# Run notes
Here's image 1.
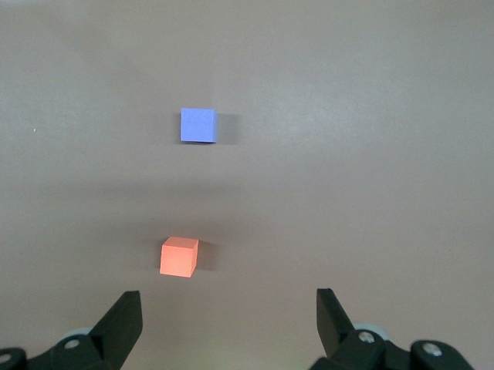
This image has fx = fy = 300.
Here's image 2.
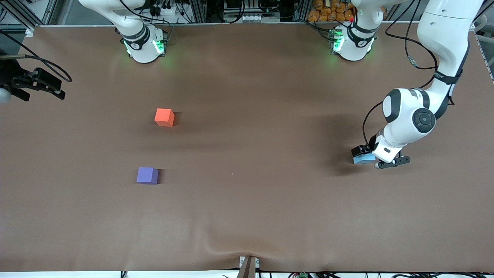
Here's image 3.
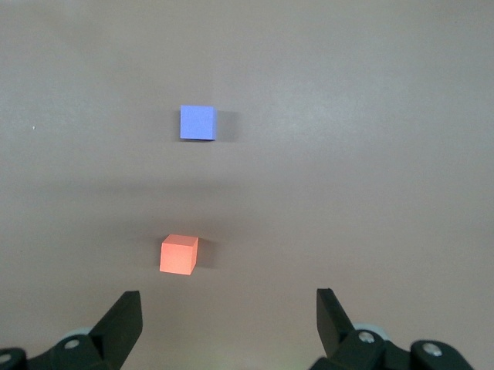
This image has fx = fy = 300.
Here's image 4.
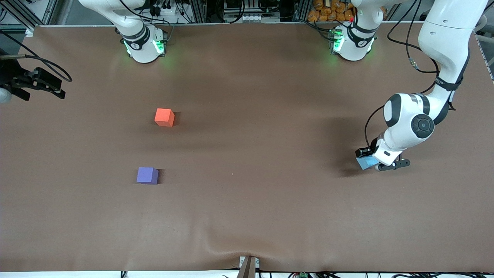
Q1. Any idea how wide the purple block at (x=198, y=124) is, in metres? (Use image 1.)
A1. 0.07

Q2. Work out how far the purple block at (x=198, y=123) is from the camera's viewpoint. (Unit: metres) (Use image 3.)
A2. 0.55

